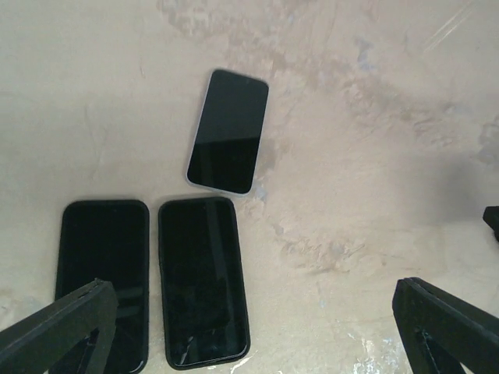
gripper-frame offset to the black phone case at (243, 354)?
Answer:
left: 0.3 in, then down: 7.2 in, then forward: 4.4 in
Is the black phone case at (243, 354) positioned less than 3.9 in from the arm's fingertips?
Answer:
nope
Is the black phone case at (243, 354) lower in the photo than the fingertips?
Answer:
yep
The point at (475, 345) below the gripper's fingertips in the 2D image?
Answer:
yep
